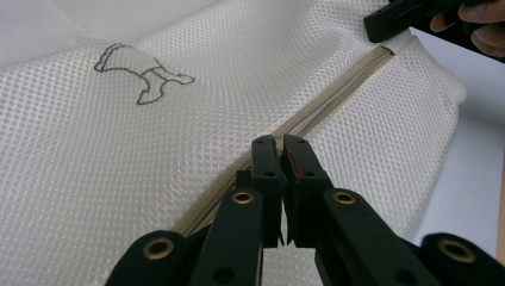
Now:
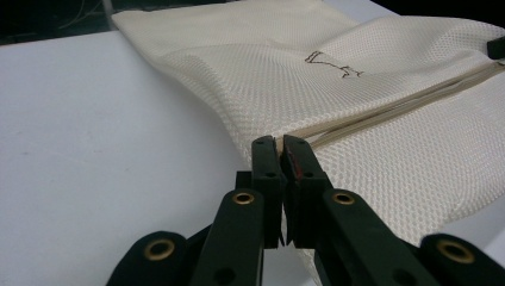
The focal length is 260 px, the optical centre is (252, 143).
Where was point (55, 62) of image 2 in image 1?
out of view
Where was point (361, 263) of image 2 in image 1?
on the gripper
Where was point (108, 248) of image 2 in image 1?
out of view
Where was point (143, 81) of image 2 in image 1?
out of view
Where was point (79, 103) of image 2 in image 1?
out of view
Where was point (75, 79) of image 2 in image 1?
out of view
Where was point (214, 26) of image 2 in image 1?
out of view
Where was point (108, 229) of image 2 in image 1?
out of view
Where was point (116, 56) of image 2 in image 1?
out of view
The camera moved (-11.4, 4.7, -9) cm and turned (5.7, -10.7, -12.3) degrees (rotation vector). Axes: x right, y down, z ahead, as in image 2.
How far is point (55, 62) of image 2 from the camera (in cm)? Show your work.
Same point in image 1: out of view, so can't triangulate
Depth ~ 28.1 cm
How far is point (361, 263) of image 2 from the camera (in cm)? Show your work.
Same point in image 1: it moves with the camera, so can't triangulate
Depth ~ 5.2 cm
